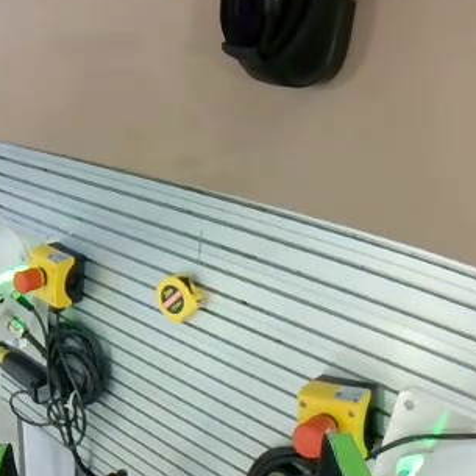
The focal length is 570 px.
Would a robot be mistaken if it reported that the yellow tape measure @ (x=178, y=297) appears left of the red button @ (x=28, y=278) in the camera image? Yes
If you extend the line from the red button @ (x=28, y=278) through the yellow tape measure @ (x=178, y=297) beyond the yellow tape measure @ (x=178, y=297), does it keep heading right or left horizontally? Right
